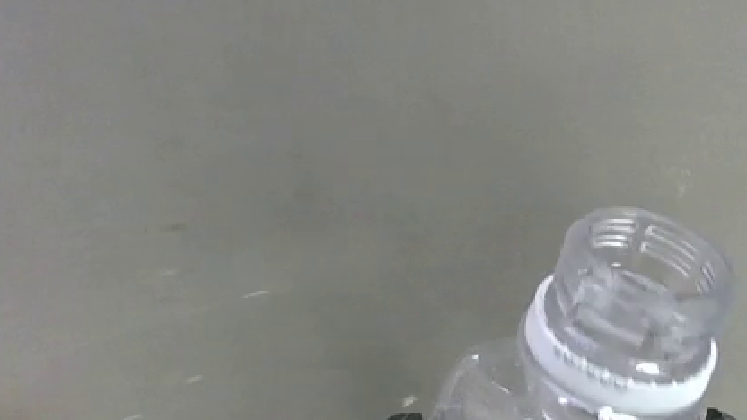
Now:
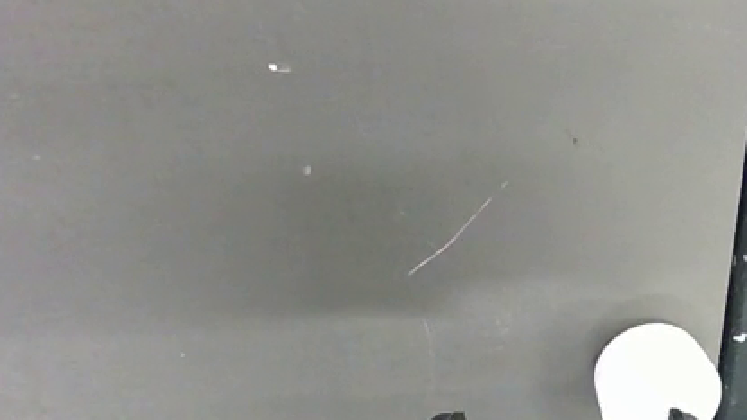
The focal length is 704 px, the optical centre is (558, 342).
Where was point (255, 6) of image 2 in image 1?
out of view
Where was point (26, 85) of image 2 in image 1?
out of view
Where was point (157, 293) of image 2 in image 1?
out of view
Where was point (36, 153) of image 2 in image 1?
out of view
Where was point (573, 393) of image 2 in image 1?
out of view
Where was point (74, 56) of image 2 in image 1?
out of view
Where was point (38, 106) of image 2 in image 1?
out of view
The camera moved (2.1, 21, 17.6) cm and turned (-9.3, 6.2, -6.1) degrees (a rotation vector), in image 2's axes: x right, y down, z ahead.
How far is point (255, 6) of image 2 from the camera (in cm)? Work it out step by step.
Same point in image 1: out of view, so can't triangulate
Depth ≈ 13.4 cm
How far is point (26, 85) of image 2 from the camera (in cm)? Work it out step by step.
Same point in image 1: out of view, so can't triangulate
Depth ≈ 13.6 cm
